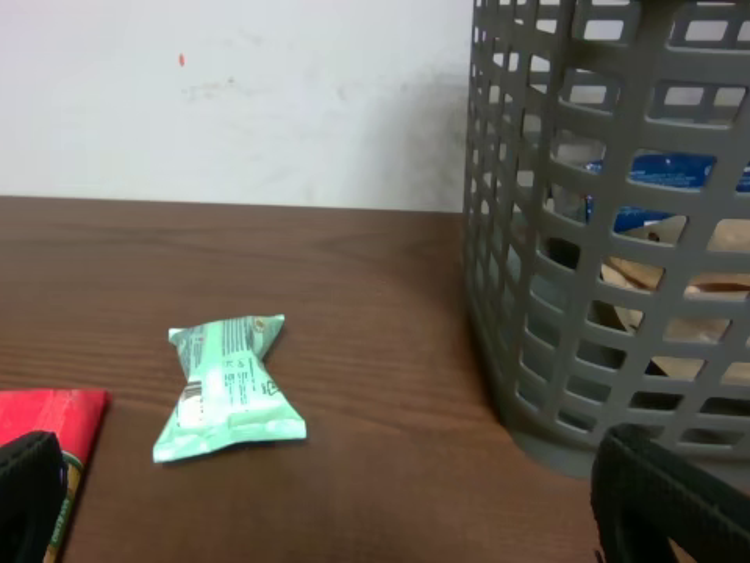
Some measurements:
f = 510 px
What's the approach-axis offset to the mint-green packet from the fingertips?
16.4 cm
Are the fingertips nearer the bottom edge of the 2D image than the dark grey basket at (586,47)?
yes
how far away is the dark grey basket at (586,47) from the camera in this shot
18.0 cm
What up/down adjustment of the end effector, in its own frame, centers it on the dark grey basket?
6.8 cm up
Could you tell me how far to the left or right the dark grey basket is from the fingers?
10.2 cm right
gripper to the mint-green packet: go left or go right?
left
